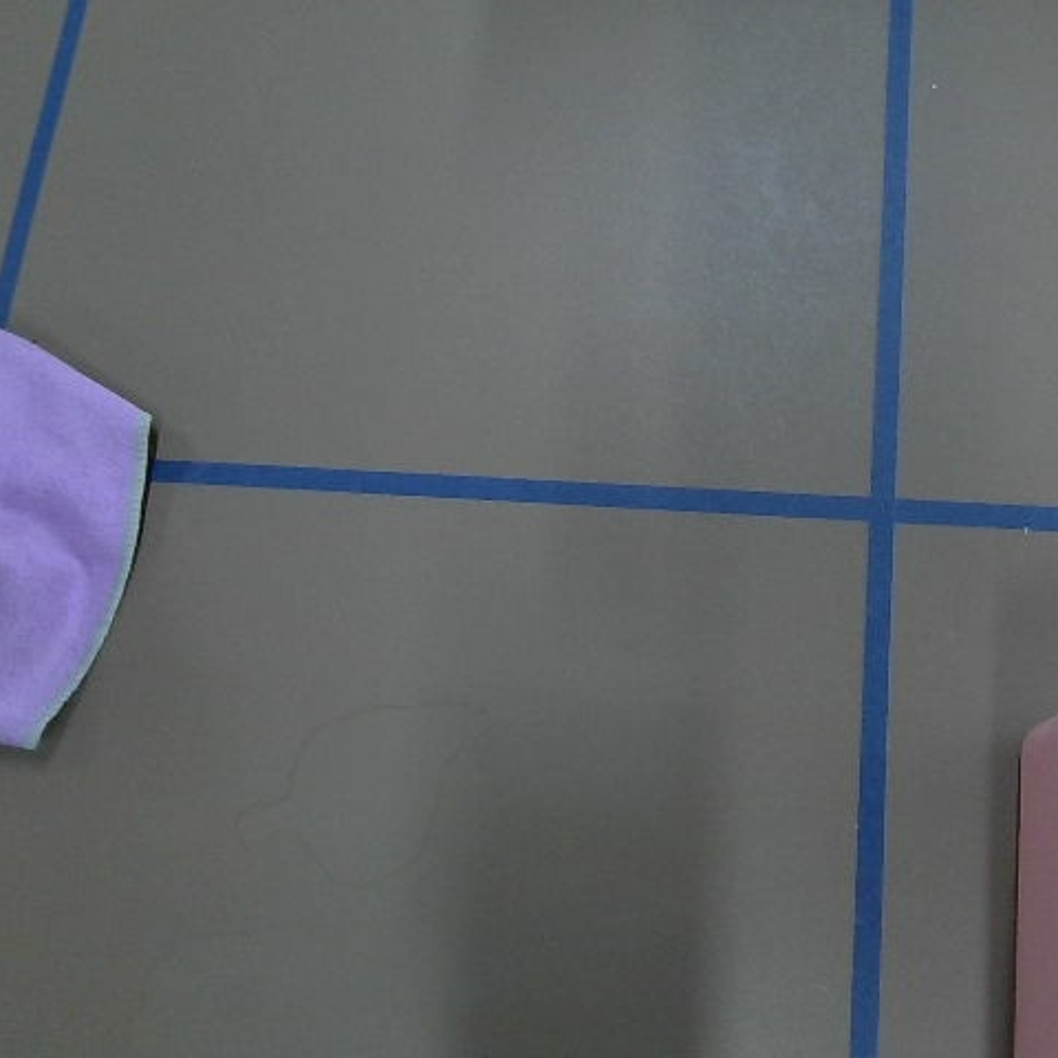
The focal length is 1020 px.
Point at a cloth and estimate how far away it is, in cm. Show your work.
Pixel: (54, 446)
Opposite edges: (56, 360), (56, 713)
Span in the image = 713 - 360 = 353 px
True span: about 15.0 cm
Depth = focal length * true span / span in the image = 1020 * 15.0 / 353 = 43.3 cm
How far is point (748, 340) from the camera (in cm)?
43.7
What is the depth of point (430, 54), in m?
0.48
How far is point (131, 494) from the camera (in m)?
0.43
